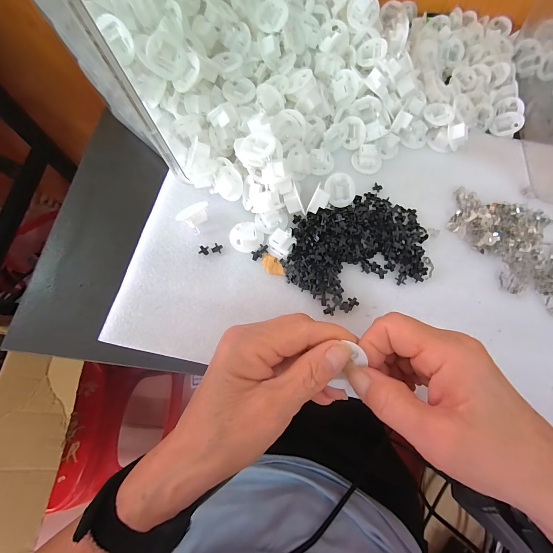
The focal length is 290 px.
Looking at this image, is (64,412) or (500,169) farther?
(64,412)

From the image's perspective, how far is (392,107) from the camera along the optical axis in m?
0.309

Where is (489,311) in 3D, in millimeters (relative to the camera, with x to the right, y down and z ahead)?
(199, 33, 266)

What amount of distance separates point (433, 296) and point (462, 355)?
0.140m

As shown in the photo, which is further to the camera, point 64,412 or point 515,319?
point 64,412

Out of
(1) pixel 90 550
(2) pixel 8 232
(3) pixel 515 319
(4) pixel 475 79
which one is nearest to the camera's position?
(1) pixel 90 550

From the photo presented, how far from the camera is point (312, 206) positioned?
0.273 m

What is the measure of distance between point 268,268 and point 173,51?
0.209m

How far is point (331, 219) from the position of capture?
0.928 ft

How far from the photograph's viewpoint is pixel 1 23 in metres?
0.512

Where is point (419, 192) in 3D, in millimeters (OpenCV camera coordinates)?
(154, -91, 307)

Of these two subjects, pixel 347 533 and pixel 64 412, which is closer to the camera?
pixel 347 533

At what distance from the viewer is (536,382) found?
0.813 feet

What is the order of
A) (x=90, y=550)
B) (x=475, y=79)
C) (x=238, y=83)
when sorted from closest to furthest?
(x=90, y=550) < (x=238, y=83) < (x=475, y=79)

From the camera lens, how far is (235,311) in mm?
266

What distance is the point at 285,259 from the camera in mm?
277

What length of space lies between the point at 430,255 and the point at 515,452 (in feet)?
0.614

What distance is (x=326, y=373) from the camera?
167mm

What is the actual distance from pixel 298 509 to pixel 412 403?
8.55 inches

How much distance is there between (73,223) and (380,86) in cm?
34.1

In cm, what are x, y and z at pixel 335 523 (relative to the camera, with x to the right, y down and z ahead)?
(5.7, 23.8, 28.0)

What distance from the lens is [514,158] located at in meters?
0.321

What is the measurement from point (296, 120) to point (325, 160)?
0.051 meters
